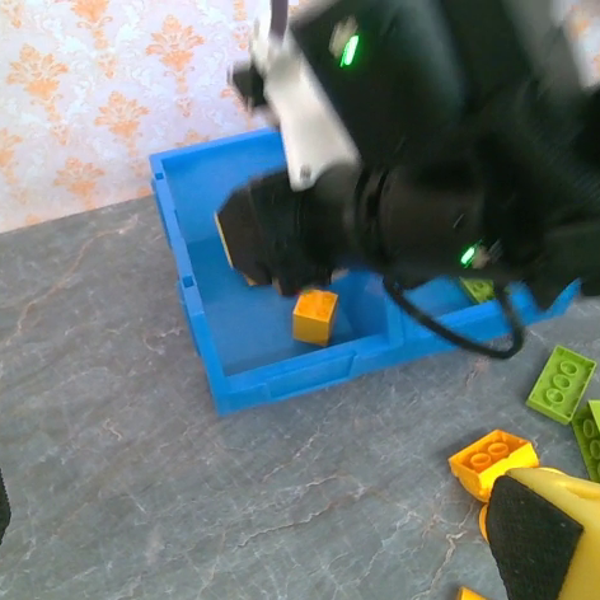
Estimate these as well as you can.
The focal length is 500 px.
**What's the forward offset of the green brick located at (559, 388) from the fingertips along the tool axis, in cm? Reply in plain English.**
Around 26.1cm to go.

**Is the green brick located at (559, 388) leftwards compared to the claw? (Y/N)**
N.

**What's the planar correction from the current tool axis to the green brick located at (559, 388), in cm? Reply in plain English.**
Move the gripper 24.8cm right and 15.9cm down.

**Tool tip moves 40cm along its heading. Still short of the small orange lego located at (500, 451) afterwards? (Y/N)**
N.

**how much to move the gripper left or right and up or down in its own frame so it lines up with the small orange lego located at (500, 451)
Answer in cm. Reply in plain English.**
Go 18.3cm right and 17.9cm down.

